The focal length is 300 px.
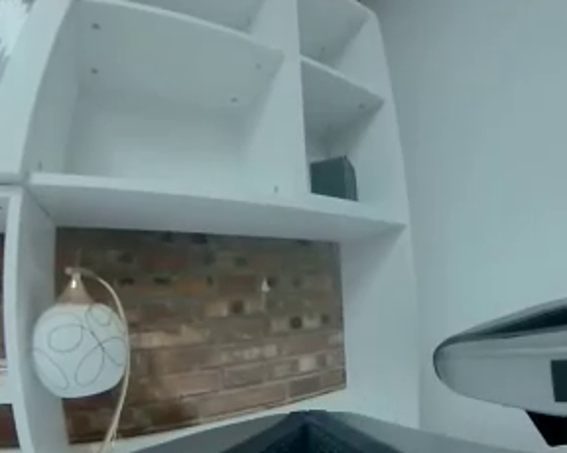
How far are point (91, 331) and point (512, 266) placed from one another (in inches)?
36.89

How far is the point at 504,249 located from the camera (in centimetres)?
70.6

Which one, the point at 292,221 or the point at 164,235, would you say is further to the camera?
the point at 164,235

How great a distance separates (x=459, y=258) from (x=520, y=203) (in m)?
0.244

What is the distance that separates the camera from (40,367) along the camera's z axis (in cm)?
27.7

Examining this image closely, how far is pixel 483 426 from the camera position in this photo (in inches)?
18.18

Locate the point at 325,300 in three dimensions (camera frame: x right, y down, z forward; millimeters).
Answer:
(124, 216, 843)

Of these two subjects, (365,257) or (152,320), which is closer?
(152,320)

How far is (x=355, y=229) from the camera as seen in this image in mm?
679

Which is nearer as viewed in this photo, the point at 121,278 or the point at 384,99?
the point at 121,278

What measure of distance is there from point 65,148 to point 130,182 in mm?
297

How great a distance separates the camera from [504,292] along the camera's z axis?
68.9cm

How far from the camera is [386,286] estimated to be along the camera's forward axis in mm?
672

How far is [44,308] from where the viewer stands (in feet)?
1.252

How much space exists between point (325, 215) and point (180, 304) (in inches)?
15.12

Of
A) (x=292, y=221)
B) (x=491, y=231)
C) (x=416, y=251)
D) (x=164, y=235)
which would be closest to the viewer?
(x=292, y=221)

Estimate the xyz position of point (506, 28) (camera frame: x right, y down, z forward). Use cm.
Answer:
(66.5, -63.2, 70.3)

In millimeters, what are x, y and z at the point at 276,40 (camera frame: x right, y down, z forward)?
(-18, -411, 613)

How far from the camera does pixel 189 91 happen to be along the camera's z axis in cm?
65.3

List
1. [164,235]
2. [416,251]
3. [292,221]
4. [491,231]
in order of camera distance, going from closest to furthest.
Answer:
[292,221]
[164,235]
[491,231]
[416,251]

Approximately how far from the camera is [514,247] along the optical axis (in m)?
0.681

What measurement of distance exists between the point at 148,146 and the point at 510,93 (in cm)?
97.2

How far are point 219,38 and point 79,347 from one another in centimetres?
54.4
